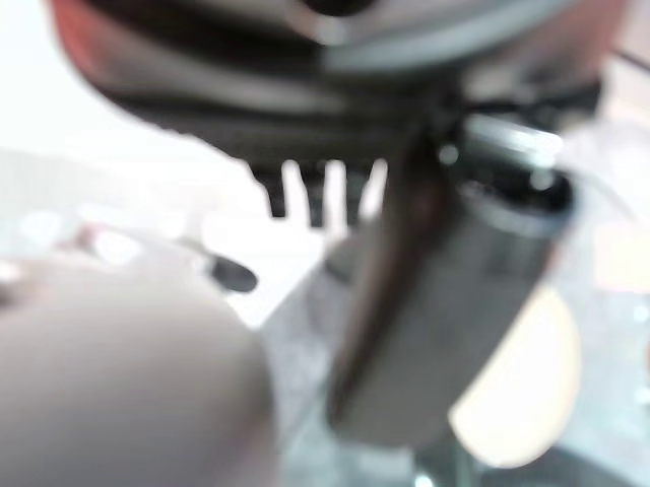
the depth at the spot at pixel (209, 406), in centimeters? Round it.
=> 7
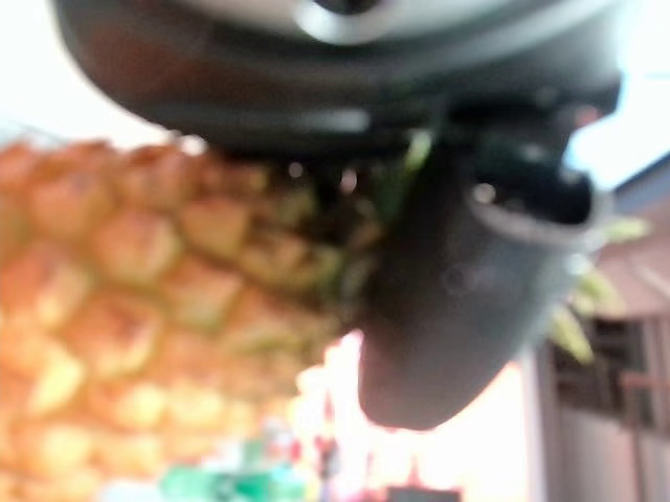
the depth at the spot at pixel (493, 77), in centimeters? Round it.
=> 5
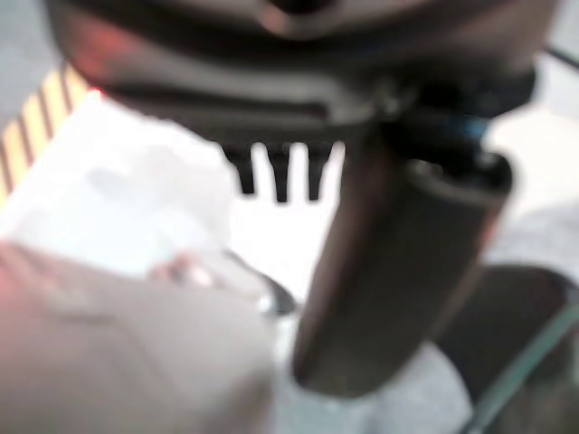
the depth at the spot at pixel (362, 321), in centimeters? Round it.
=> 8
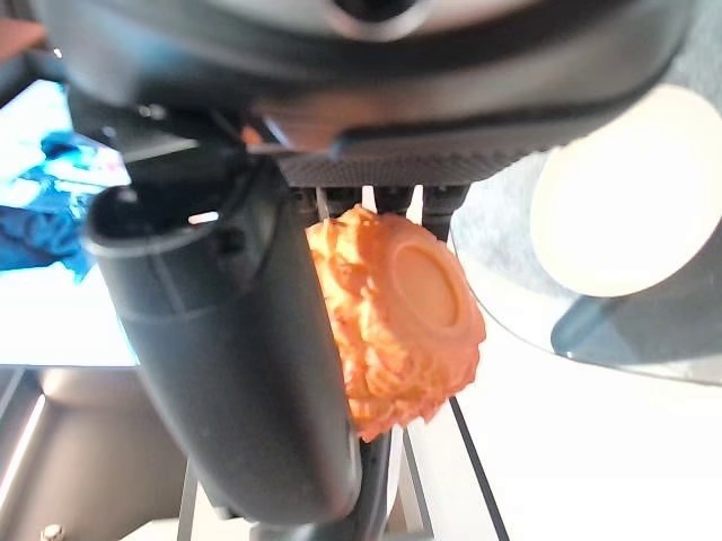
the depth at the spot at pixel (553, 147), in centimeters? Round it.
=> 6
